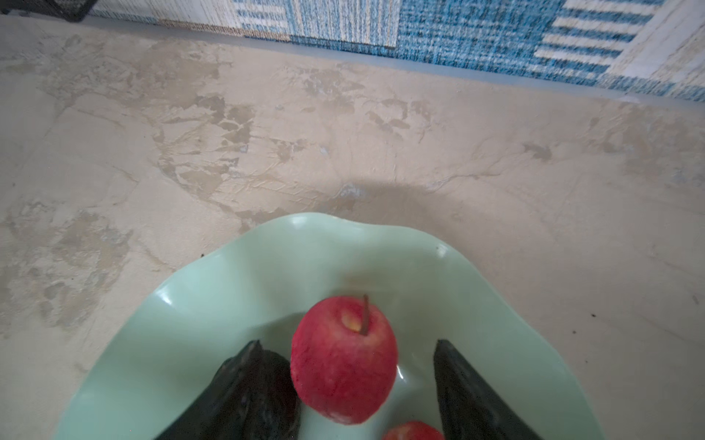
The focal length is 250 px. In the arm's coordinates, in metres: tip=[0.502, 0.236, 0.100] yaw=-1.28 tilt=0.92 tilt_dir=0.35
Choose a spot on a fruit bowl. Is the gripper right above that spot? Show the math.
Fruit bowl: pixel (241, 297)
Going straight down, the gripper lands at: (348, 356)
Offset right in the image ~ -0.062 m
Offset up in the image ~ 0.028 m
Image right, in the arm's axes = (cos(yaw), sin(yaw)) = (cos(-1.28), sin(-1.28)) = (0.287, -0.958)
Image up, in the arm's axes = (-sin(yaw), cos(yaw)) = (0.958, 0.287)
Move = offset right * image right + offset up * image up = -0.062 * (0.287, -0.958) + 0.028 * (0.958, 0.287) = (0.009, 0.067) m
Target = tip + move = (0.502, 0.236) + (0.009, 0.067) = (0.511, 0.303) m
Distance to move = sqrt(0.009**2 + 0.067**2) = 0.068 m
Lined up (within 0.02 m)? 0.068 >= 0.02, so no
